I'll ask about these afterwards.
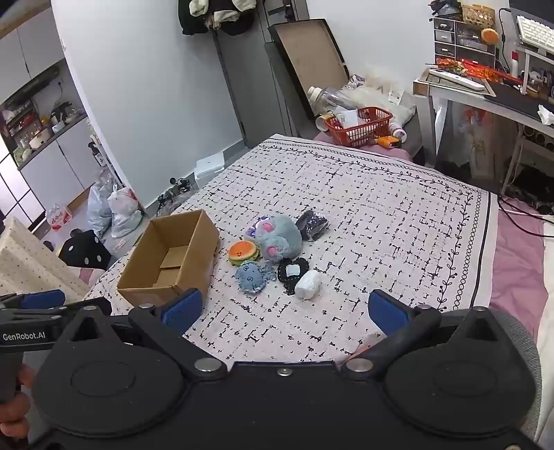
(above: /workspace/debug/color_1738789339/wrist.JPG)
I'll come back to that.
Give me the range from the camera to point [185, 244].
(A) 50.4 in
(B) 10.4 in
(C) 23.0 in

C

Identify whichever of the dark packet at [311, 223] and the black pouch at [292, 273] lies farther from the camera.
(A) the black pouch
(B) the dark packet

B

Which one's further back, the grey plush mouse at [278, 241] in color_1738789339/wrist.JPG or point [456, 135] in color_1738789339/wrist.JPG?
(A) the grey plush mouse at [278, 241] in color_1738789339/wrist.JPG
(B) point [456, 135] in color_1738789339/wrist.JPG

B

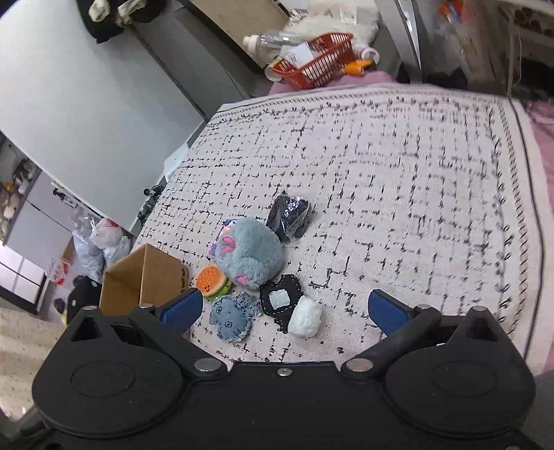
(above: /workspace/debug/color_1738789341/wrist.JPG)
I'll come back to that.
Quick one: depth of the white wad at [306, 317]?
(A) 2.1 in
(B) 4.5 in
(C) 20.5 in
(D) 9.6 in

D

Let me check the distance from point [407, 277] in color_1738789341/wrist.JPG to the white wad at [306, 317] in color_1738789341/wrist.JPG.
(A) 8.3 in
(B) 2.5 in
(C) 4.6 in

C

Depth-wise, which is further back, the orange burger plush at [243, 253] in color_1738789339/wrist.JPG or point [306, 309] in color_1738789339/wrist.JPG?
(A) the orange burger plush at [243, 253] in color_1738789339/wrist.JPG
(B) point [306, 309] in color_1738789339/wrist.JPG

A

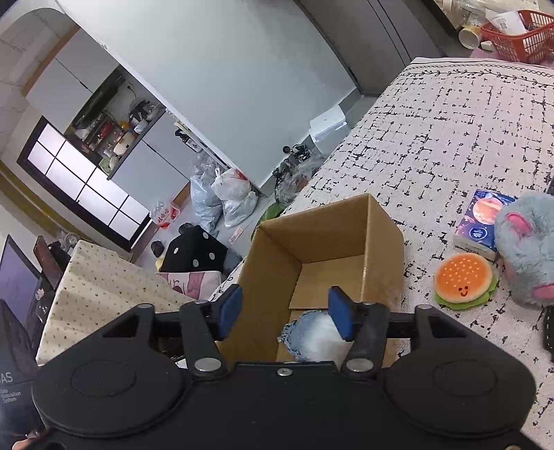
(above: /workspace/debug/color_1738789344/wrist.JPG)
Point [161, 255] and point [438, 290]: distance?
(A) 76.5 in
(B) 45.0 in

A

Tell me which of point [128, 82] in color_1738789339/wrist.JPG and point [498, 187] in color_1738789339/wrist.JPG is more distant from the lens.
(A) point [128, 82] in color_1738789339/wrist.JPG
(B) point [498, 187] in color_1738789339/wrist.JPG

A

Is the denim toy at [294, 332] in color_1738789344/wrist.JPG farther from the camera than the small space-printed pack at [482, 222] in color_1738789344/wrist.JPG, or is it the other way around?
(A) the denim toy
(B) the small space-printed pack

A

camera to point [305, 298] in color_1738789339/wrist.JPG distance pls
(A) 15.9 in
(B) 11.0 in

A

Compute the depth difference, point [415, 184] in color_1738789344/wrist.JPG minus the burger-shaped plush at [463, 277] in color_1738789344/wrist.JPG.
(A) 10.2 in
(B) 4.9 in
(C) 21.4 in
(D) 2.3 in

B

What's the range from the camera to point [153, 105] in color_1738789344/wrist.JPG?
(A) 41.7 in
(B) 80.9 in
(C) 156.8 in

B

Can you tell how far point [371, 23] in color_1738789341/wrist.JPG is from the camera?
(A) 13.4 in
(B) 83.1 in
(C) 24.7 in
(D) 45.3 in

C

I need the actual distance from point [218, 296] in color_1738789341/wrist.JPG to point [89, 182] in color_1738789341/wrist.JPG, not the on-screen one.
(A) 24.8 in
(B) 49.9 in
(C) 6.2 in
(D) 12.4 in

B

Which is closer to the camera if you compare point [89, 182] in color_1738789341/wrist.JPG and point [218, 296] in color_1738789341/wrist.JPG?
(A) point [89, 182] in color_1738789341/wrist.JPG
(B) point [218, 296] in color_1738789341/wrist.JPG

B

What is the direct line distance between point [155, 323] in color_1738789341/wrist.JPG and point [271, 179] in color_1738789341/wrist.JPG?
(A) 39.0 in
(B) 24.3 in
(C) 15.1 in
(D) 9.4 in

C

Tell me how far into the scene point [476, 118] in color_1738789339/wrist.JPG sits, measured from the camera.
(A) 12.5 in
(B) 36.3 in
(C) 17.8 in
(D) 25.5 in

D

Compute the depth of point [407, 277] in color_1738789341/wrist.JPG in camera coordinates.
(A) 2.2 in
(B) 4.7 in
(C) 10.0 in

C

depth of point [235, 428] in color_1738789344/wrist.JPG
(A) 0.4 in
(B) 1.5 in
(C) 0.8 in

B

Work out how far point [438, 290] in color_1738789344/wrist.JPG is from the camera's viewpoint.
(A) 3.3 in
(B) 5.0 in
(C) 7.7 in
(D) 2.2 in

C

